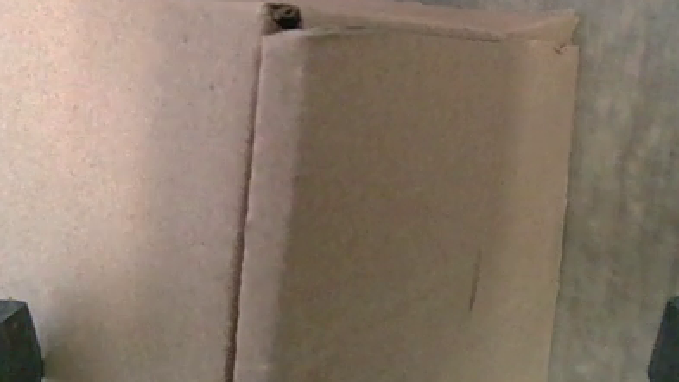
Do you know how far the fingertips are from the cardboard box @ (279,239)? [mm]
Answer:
Something like 33 mm.
